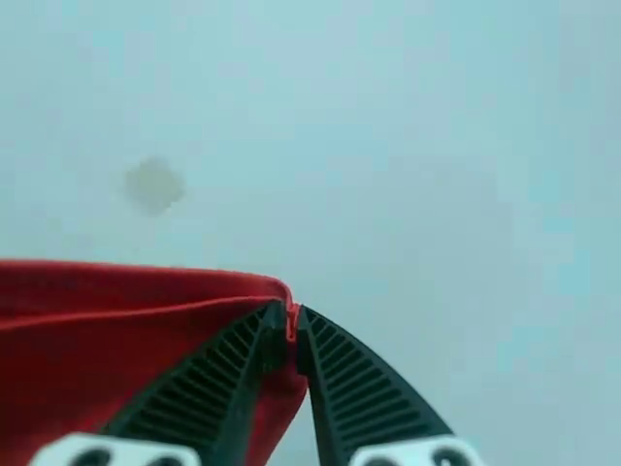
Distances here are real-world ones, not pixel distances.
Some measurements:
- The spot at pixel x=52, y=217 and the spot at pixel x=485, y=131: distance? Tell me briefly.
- Close to 38.7 cm.
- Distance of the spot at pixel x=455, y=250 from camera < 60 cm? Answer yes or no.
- Yes.
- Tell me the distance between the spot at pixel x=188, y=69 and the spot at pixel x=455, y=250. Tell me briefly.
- approx 28.7 cm
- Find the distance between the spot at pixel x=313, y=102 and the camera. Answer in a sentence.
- That's 39.4 cm.
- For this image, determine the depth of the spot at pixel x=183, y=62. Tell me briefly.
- Roughly 39.7 cm.
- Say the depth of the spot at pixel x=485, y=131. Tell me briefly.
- 39.8 cm.
